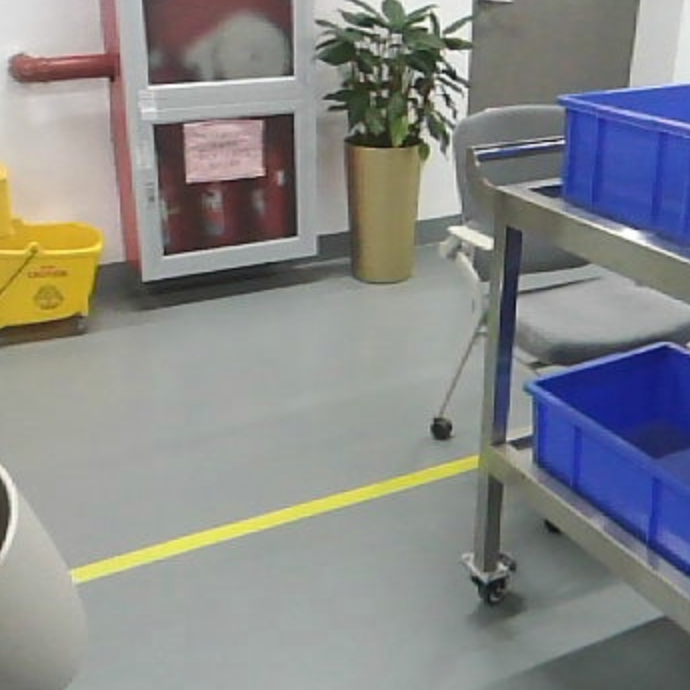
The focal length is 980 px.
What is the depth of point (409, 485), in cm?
248.2
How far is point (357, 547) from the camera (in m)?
2.242
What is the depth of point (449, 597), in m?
2.137
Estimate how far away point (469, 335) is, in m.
2.432
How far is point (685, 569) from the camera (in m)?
1.535
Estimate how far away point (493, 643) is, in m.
1.967
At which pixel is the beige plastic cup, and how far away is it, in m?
(11, 633), 0.352 m
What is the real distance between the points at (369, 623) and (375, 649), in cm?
6.6
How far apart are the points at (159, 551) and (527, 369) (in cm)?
94.5
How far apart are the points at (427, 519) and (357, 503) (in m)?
0.178
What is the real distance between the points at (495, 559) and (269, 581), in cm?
49.2
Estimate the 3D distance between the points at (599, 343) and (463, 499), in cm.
56.3
